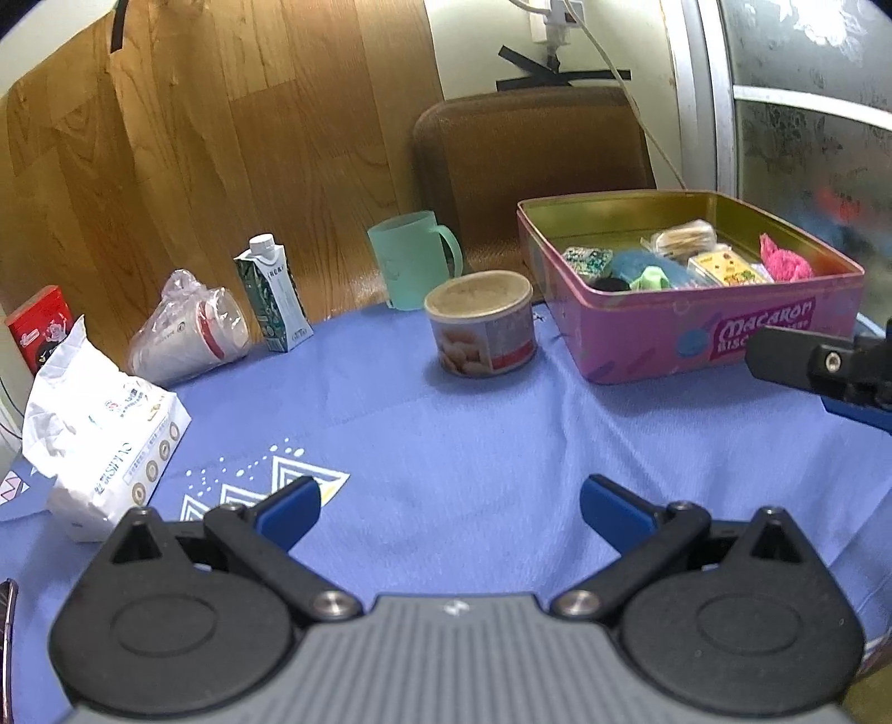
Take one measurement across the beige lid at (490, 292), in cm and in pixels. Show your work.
Physical span ≈ 8.3 cm
Endpoints: (423, 305), (531, 285)
Apparent span = √((531 - 423)² + (305 - 285)²) = 110 px
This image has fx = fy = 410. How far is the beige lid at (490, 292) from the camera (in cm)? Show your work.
Depth = focal length × physical span / apparent span = 410 × 8.3 / 110 = 30.9 cm
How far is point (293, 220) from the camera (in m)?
0.467
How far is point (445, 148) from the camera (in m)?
0.448
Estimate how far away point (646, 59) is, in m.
0.451
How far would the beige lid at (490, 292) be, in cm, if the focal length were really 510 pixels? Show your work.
Depth = focal length × physical span / apparent span = 510 × 8.3 / 110 = 38.5 cm
